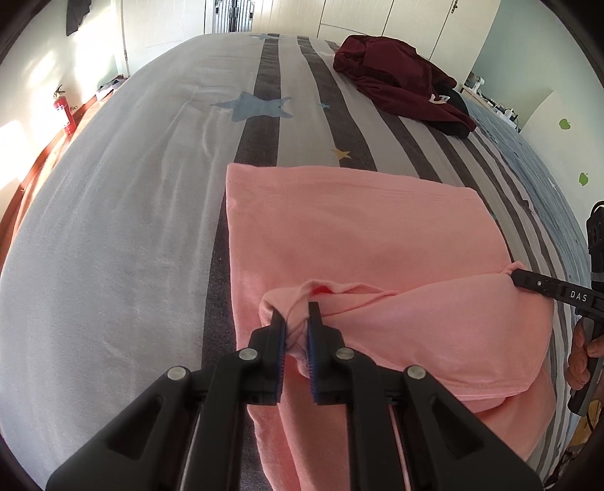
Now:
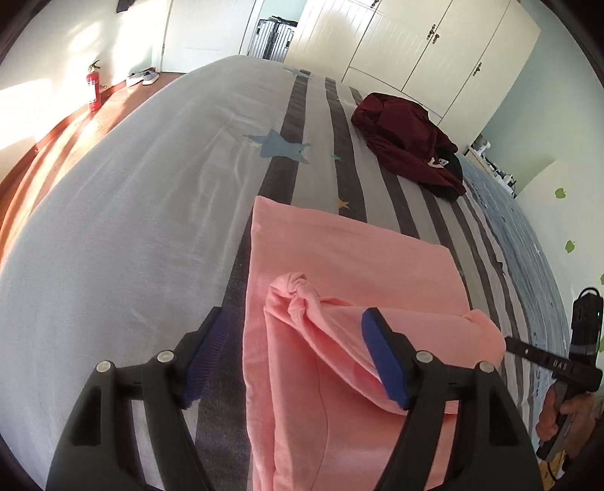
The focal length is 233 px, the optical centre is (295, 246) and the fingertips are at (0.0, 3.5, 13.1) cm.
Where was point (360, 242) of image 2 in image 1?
[374, 196]
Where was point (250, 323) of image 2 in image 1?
[243, 338]
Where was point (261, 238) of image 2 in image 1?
[240, 216]
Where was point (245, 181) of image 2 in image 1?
[216, 152]
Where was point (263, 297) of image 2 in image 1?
[254, 302]
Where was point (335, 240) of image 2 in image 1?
[340, 199]
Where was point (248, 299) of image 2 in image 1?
[236, 305]
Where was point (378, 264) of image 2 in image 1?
[402, 220]
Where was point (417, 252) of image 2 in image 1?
[442, 199]
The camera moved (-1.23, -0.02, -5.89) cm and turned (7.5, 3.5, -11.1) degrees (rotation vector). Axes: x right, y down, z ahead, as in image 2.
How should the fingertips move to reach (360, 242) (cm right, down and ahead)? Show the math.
In image 1: (374, 196)
Lens distortion: small
Without the rotation = (374, 196) rotated by (-7.5, -3.5, 11.1) degrees = (362, 242)
Parallax in x = 362 - 360 = 2 px, too small to triangulate
Estimated depth ≈ 25.4 cm
Right of the camera ≈ 7.3 cm
Down from the camera ≈ -0.5 cm
Offset = (right, down, depth) - fingertips = (7.3, -0.5, 25.4) - (0.0, 3.5, 13.1) = (7.3, -4.0, 12.3) cm
Between the fingers? no
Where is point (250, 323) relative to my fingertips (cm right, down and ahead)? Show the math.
In image 1: (243, 338)
Lens distortion: small
Without the rotation = (243, 338) rotated by (-7.5, -3.5, 11.1) degrees = (203, 363)
Parallax in x = 203 - 250 = -47 px
Pixels from centre = 203 - 295 = -92 px
Depth = (focal length * move right - pixels from centre * move ahead) / parallax = (233 * (-1.23) - (-92) * (-5.89)) / (-47) = (-286.59 - 541.88) / (-47) = -828.47 / (-47) = 17.6 cm
Right of the camera ≈ -3.6 cm
Down from the camera ≈ 6.1 cm
Offset = (right, down, depth) - fingertips = (-3.6, 6.1, 17.6) - (0.0, 3.5, 13.1) = (-3.6, 2.6, 4.5) cm
Between the fingers? no
